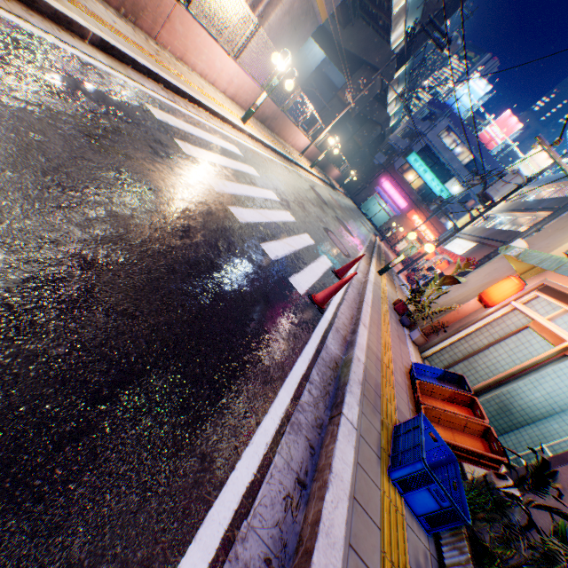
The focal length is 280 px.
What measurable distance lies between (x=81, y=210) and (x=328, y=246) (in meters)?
7.04

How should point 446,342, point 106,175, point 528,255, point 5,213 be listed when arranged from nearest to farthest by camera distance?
point 5,213
point 106,175
point 528,255
point 446,342

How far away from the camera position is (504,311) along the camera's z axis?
6742 millimetres

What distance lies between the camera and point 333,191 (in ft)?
82.1

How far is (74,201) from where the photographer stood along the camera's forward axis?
7.37 ft

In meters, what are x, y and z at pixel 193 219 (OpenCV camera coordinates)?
(-1.11, -0.79, 3.49)

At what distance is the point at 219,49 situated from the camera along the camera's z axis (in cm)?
846

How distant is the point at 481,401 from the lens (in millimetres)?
7551

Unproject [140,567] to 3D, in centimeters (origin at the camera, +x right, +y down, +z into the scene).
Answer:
(-63, 124, 124)

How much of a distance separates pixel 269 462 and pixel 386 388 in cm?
263

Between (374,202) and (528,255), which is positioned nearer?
(528,255)

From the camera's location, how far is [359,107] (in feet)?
81.1

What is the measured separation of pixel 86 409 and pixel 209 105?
8019 millimetres

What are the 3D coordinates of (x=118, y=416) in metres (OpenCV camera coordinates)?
(-0.90, 0.72, 1.54)

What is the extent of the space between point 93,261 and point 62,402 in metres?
1.02

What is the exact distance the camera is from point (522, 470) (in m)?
3.43

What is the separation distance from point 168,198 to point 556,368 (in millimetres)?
9185

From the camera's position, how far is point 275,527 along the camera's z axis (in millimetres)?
1796

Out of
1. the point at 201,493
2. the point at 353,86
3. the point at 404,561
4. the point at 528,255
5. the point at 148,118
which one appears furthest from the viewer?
the point at 353,86

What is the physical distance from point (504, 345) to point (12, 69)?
9.86 meters

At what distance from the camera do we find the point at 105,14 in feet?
17.7

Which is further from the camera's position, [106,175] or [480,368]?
[480,368]

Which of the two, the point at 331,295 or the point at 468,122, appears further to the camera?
the point at 468,122
